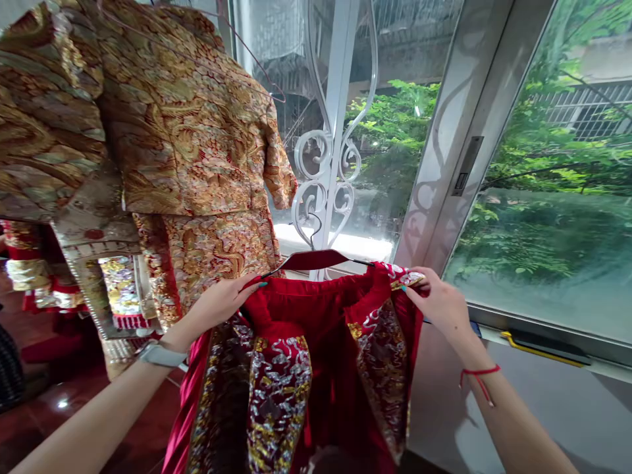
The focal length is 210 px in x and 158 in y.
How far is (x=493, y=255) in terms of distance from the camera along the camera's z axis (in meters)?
1.95

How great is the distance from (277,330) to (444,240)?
53.3 cm

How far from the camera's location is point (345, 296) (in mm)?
424

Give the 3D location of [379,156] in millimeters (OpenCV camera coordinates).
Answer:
(1039, -1740, 3328)

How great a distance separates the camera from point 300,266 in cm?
36.8

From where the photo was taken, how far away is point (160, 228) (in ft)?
1.56

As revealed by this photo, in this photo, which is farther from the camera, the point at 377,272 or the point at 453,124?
the point at 453,124

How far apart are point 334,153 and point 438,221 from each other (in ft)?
1.33

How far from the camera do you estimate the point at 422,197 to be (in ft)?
1.88

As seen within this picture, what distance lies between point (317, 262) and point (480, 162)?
50.8 centimetres

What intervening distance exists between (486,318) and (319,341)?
57.2cm

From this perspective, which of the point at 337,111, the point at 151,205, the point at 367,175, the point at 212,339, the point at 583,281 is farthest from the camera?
the point at 367,175

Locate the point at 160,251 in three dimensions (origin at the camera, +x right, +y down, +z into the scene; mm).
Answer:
(-349, 42, 501)

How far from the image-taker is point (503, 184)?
2.47m

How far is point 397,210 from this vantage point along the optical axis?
63.8cm

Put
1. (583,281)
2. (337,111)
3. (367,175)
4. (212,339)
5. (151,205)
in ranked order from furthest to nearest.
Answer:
(367,175) → (583,281) → (151,205) → (212,339) → (337,111)

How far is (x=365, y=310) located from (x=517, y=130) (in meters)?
2.61

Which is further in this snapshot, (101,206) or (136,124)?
(101,206)

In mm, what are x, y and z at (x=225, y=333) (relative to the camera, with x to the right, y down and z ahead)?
(-156, 223, 382)

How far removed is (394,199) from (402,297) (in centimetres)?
38.7

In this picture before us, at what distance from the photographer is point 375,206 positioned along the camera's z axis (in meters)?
0.67

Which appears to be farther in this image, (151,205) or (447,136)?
(447,136)

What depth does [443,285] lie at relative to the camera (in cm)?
31.7
